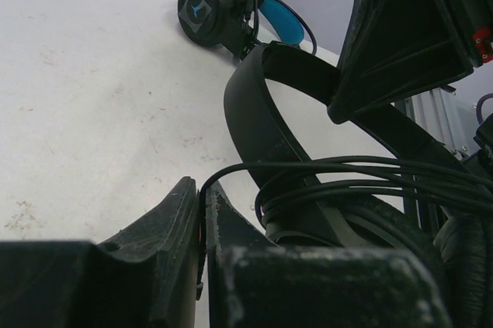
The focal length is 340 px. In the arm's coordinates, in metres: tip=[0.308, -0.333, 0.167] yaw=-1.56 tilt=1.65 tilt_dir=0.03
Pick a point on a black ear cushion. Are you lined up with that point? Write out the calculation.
Black ear cushion: pixel (460, 240)
Where the gripper would land, going straight down: (150, 302)
Error right in the picture: about 0.093 m
Error up in the picture: about -0.031 m, ignoring height (the point only appears above the landing spot because of the viewpoint)
Picture right, in the arm's axes = (cos(yaw), sin(yaw)) = (cos(-1.56), sin(-1.56)) = (0.011, -1.000)
Picture up, in the arm's axes = (-sin(yaw), cos(yaw)) = (1.000, 0.011)
Move = error right * picture right + error up * picture up = 0.093 * (0.011, -1.000) + (-0.031) * (1.000, 0.011) = (-0.030, -0.093) m
New position = tip + move = (0.308, -0.333) + (-0.030, -0.093) = (0.278, -0.426) m
Distance to move = sqrt((-0.030)^2 + (-0.093)^2) = 0.098 m
Lined up (within 0.02 m)? 0.098 >= 0.02, so no
